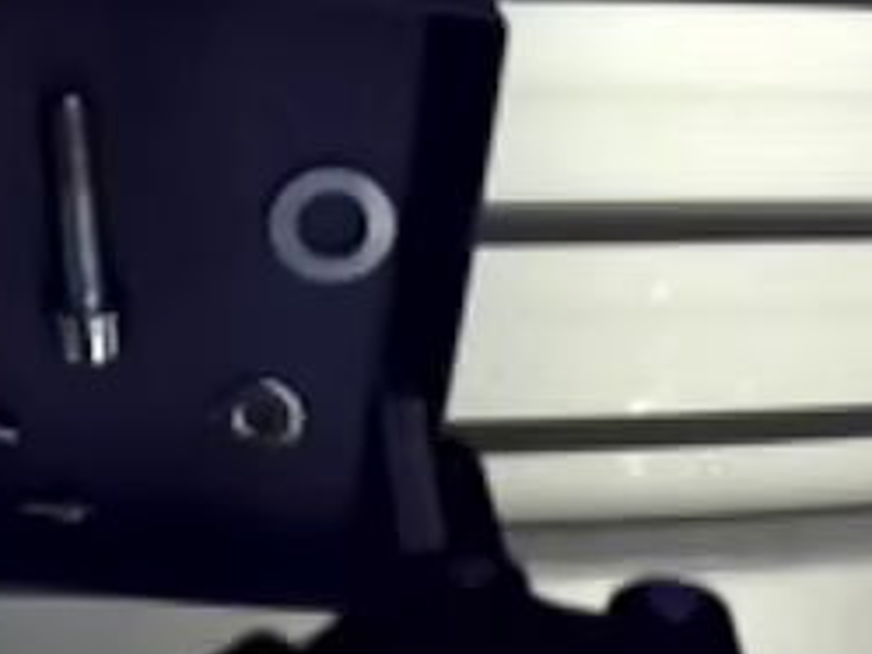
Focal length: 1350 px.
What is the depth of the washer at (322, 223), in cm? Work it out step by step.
Actual span ≈ 2.3 cm
Edge pixels: (271, 223), (397, 223)
Apparent span = 397 - 271 = 126 px
Depth = focal length × actual span / apparent span = 1350 × 2.3 / 126 = 24.6 cm
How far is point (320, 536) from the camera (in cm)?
28.2
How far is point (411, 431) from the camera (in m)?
0.155
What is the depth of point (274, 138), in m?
0.244
